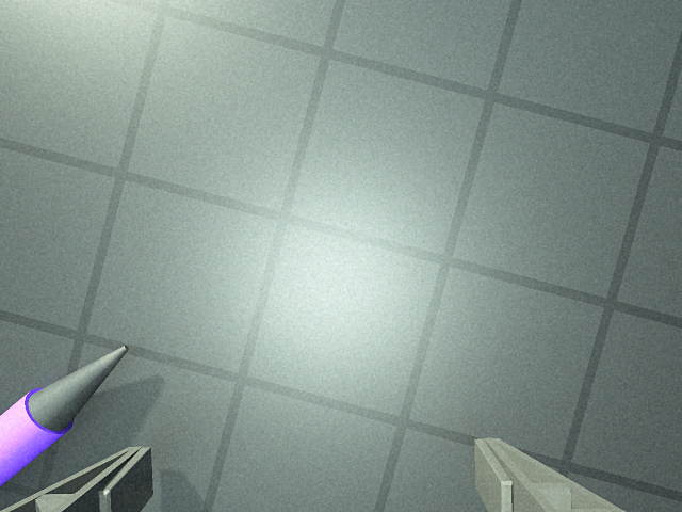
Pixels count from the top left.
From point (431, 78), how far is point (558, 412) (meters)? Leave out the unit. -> 0.086
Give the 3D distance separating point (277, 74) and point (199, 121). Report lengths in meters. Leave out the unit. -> 0.022
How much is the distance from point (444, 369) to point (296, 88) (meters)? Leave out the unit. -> 0.077
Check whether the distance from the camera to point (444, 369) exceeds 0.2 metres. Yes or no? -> no
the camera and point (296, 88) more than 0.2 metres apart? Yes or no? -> no
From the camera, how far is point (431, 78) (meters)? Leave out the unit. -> 0.113
